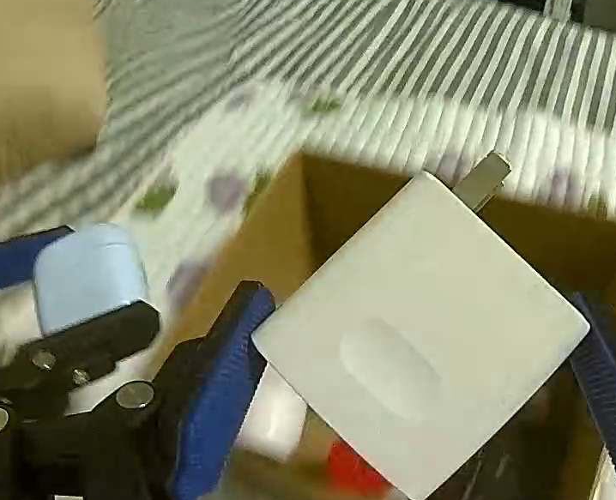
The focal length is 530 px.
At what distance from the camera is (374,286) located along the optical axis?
0.324ft

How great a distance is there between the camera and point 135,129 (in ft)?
1.48

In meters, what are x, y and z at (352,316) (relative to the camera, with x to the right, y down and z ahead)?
(0.008, 0.013, 0.099)

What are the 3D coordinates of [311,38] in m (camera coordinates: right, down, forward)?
(-0.002, -0.247, 0.589)

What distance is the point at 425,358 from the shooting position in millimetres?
95

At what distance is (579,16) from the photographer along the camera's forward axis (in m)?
1.90

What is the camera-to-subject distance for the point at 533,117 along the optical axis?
0.45m

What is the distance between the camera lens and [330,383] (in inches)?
3.87

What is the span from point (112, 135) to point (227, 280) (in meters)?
0.21

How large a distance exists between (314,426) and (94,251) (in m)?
0.21

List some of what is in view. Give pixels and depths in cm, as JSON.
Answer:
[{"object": "open box", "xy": [603, 263], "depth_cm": 28.6}, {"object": "blue case", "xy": [88, 276], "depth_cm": 18.0}, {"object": "white charger", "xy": [423, 340], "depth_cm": 9.5}]

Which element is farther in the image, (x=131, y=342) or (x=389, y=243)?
(x=131, y=342)

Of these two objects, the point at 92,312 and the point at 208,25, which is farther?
the point at 208,25

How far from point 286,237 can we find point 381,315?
25.9cm

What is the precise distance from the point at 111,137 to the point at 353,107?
23.8cm

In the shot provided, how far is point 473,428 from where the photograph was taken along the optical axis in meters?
0.09

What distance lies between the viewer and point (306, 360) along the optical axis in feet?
0.33

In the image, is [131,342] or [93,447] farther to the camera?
[131,342]
